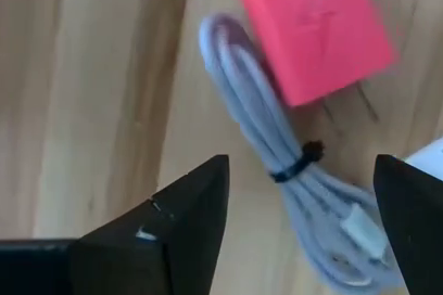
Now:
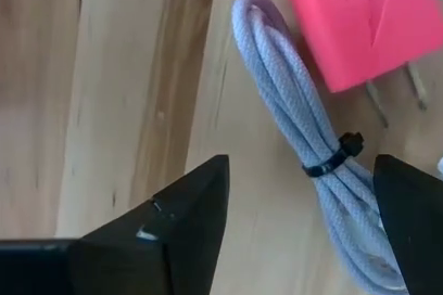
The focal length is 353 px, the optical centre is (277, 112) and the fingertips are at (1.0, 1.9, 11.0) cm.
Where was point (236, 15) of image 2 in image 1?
[203, 35]
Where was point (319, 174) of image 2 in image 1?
[283, 179]
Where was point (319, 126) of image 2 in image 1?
[283, 135]
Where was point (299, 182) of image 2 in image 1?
[264, 187]
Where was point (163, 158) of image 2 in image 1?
[138, 166]
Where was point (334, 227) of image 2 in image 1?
[300, 228]
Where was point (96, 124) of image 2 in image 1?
[73, 134]
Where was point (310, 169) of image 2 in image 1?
[275, 175]
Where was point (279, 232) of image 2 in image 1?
[248, 234]
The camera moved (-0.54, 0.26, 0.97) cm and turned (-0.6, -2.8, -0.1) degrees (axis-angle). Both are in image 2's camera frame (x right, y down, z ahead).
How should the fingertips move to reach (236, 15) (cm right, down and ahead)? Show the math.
Match in image 1: (203, 35)
Lens distortion: small
With the camera's turn undone = (203, 35) rotated by (0.6, 2.8, 0.1) degrees = (221, 32)
Disparity in y = 32 − 15 = 17 px
Pixels from centre = 32 − 112 = -80 px
Depth = (focal length × move down − pixels from centre × move ahead) ÷ disparity = (353 × 0.26 − (-80) × 0.97) ÷ 17 = (91.78 − (-77.6)) ÷ 17 = 169.38 ÷ 17 = 10.0 cm
Right of the camera = (x − centre x) × depth ÷ focal length = (236 − 277) × 10.0 ÷ 353 = -1.2 cm
Down from the camera = (y − centre y) × depth ÷ focal length = (15 − 112) × 10.0 ÷ 353 = -2.7 cm
From the fingertips = (right, down, depth) − fingertips = (-1.2, -2.7, 10.0) − (1.0, 1.9, 11.0) = (-2.2, -4.6, -1.0) cm
Would closing now pinch that exact spot? no
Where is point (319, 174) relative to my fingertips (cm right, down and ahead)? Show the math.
Match in image 1: (283, 179)
Lens distortion: small
With the camera's turn undone = (283, 179) rotated by (0.6, 2.8, 0.1) degrees = (300, 175)
Disparity in x = 300 − 319 = -19 px
Pixels from centre = 300 − 277 = 23 px
Depth = (focal length × move right − pixels from centre × move ahead) ÷ disparity = (353 × (-0.54) − 23 × 0.97) ÷ (-19) = (-190.62 − 22.31) ÷ (-19) = -212.93 ÷ (-19) = 11.2 cm
Right of the camera = (x − centre x) × depth ÷ focal length = (319 − 277) × 11.2 ÷ 353 = 1.3 cm
Down from the camera = (y − centre y) × depth ÷ focal length = (174 − 112) × 11.2 ÷ 353 = 2.0 cm
From the fingertips = (right, down, depth) − fingertips = (1.3, 2.0, 11.2) − (1.0, 1.9, 11.0) = (0.3, 0.1, 0.2) cm
Would closing now pinch that exact spot? yes
